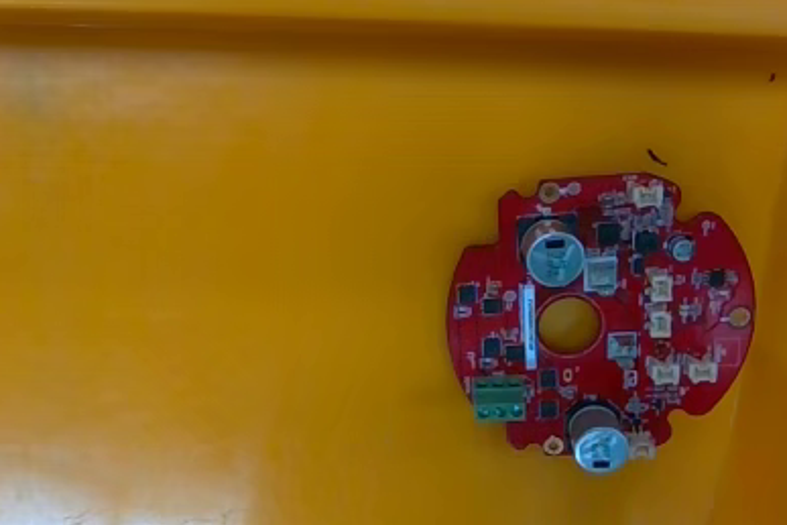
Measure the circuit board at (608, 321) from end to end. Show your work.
True span ≈ 9.1 cm
Opposite edges: (448, 321), (753, 321)
Apparent span = 753 − 448 = 305 px
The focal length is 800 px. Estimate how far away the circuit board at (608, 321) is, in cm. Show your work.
Depth = focal length × true span / apparent span = 800 × 9.1 / 305 = 23.9 cm
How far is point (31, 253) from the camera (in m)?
0.240
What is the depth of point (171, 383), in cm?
25.6
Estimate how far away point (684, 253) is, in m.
0.231
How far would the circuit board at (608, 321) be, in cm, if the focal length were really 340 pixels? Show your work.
Depth = focal length × true span / apparent span = 340 × 9.1 / 305 = 10.1 cm
